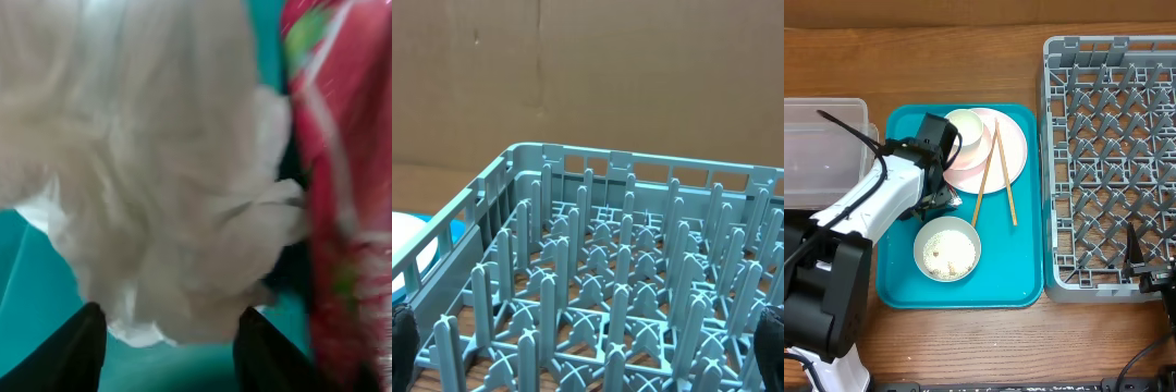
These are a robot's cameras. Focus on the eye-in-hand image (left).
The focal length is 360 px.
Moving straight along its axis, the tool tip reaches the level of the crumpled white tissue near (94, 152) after 22 mm.
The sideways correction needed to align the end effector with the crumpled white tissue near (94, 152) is 20 mm to the left.
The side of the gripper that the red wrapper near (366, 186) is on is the right.
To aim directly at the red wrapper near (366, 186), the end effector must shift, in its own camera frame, up.
